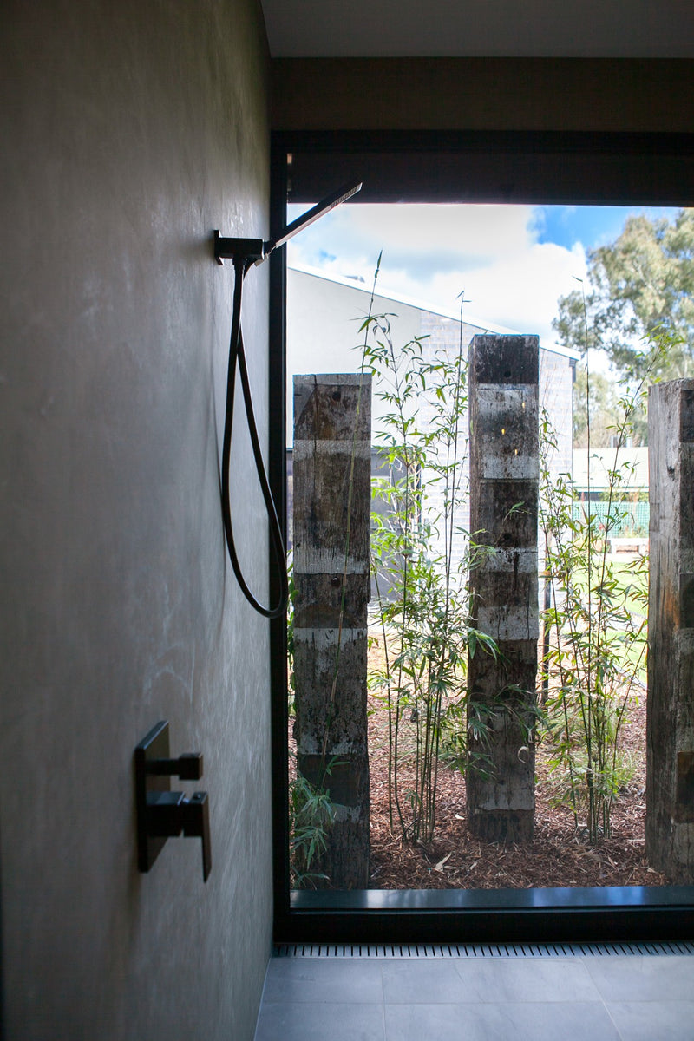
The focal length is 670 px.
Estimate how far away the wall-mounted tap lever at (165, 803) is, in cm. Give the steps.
Edges: (163, 721), (205, 881)
Actual size ~ 19.2 cm
Apparent size = sqrt((205 - 163)**2 + (881 - 721)**2) = 165 px
Distance from the camera = focal length * actual size / apparent size = 670 * 19.2 / 165 = 78.0 cm
